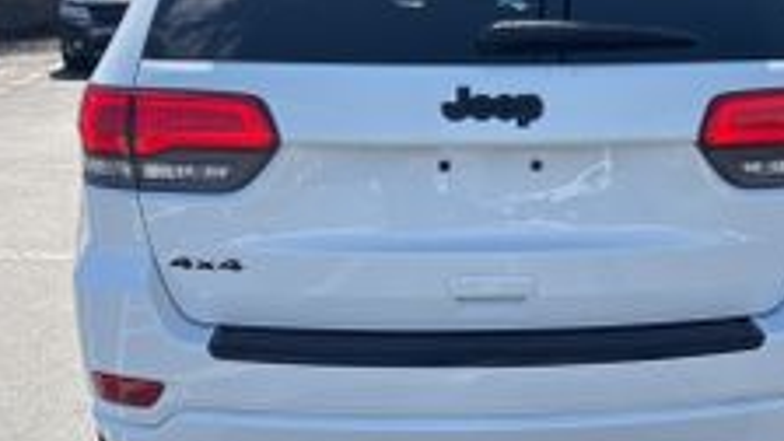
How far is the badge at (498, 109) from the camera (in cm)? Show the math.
Opposite edges: (442, 103), (543, 111)
True size ≈ 19.4 cm
Size in the image = sqrt((543 - 442)^2 + (111 - 103)^2) = 101 px
Focal length ≈ 1050 px
Distance = focal length * true size / size in the image = 1050 * 19.4 / 101 = 201.7 cm
